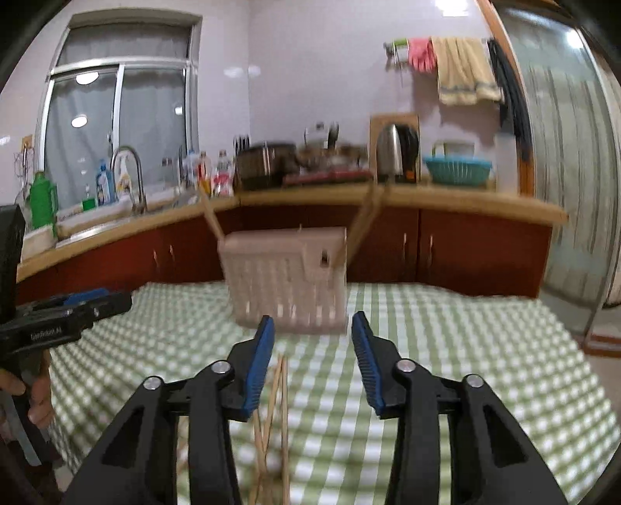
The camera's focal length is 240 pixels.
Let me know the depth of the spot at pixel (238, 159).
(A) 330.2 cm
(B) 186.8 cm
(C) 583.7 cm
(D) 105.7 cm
D
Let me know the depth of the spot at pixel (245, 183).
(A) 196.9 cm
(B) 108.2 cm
B
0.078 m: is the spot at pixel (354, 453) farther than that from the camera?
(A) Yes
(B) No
A
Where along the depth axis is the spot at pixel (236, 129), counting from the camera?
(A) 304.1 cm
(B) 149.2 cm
B
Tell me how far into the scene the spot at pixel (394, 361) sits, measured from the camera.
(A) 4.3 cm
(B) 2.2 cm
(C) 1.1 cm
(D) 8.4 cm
D
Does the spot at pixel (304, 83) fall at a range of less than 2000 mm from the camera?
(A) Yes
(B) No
A
